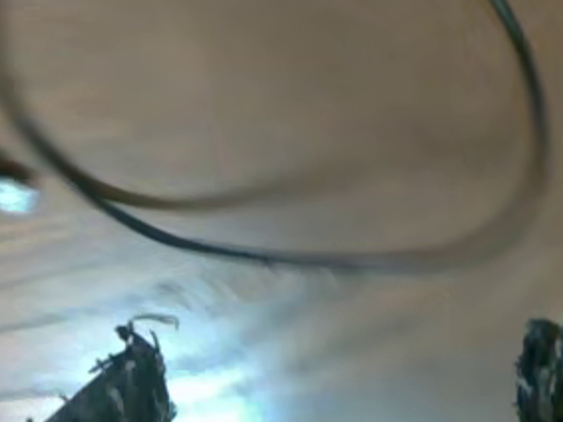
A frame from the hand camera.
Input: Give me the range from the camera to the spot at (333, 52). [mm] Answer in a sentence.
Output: The distance between the lens and the spot at (333, 52) is 246 mm.
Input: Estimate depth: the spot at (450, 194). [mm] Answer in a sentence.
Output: The picture puts the spot at (450, 194) at a depth of 257 mm.
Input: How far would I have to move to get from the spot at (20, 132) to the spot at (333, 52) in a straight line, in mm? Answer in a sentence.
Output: The segment joining the spot at (20, 132) and the spot at (333, 52) has a length of 124 mm.
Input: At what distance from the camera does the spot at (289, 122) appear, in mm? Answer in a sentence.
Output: Measured from the camera, the spot at (289, 122) is 252 mm away.
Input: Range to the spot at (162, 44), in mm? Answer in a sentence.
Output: The spot at (162, 44) appears at a camera distance of 246 mm.
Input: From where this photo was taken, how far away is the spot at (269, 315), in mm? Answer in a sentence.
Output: Looking through the camera, the spot at (269, 315) is about 266 mm away.
